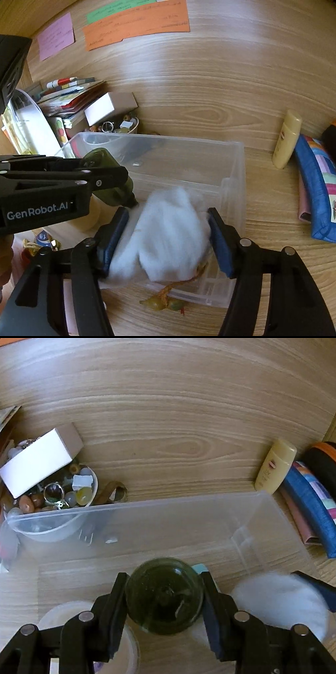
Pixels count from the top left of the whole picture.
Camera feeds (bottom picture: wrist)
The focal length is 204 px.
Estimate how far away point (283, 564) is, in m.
0.235
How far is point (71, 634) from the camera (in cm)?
6.5
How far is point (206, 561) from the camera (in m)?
0.221
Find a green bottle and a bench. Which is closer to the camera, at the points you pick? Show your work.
Green bottle: at (165, 601), depth: about 8.9 cm
Bench: at (166, 428), depth: about 22.9 cm
Compare the depths: 8.9 < 22.9
Closer to the camera: green bottle
